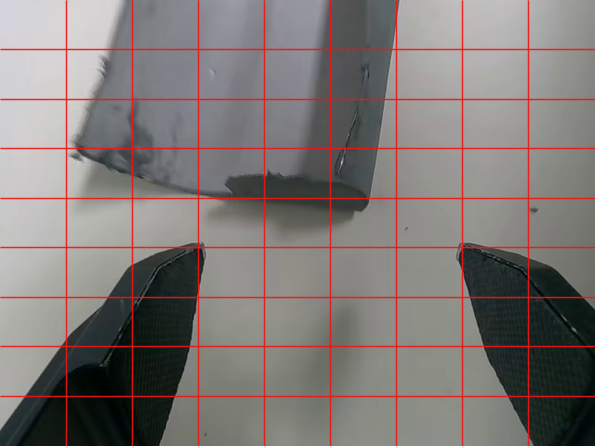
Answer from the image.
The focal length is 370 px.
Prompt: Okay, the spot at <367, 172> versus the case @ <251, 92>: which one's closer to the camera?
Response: spot at <367, 172>

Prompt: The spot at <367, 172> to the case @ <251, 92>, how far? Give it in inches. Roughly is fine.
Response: 3

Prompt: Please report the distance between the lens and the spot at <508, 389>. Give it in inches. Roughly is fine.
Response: 3

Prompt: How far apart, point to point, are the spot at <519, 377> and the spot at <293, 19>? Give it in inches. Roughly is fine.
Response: 7

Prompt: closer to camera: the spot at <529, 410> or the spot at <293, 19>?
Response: spot at <529, 410>

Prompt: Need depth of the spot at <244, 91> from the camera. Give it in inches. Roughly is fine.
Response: 7

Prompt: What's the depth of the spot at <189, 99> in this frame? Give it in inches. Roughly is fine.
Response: 7

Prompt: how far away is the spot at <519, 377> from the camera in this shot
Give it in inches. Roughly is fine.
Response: 3

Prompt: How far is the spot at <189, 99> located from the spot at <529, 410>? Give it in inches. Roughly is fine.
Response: 7

